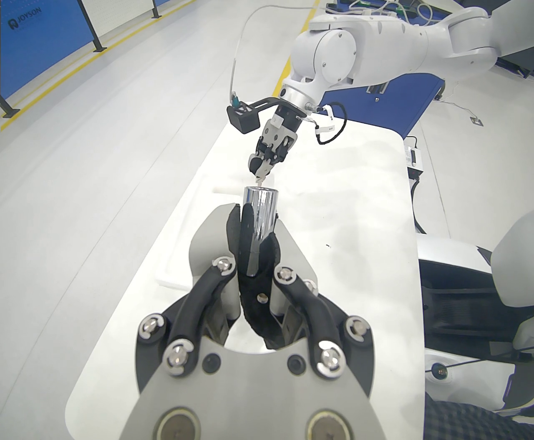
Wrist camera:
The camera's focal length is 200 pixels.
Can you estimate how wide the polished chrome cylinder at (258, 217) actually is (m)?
I'd put it at 0.016 m.
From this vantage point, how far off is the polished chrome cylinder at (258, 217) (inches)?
That's 4.1 in.
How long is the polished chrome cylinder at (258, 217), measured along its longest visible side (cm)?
4.8 cm.
